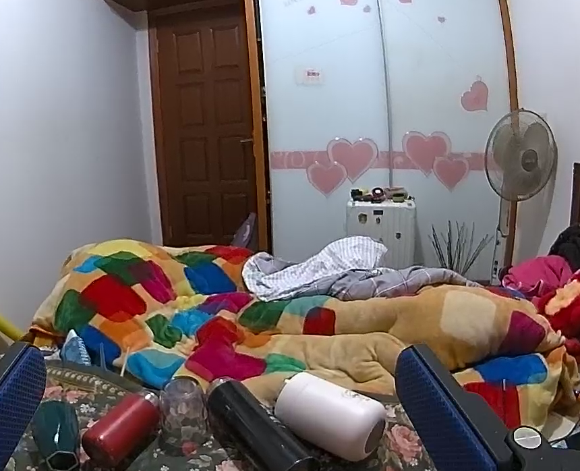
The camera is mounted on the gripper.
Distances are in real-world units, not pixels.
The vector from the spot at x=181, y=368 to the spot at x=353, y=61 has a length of 1.989 metres.
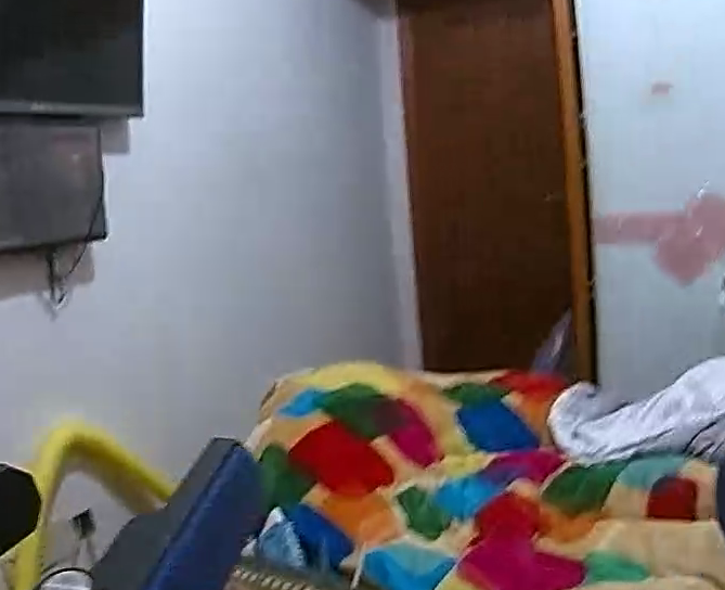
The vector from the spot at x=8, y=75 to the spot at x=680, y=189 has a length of 2.096 metres.
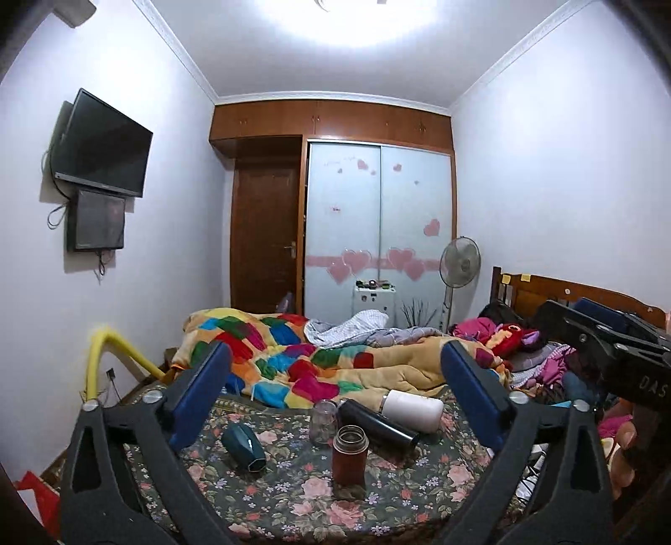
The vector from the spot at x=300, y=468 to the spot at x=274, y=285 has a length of 2.757 metres.
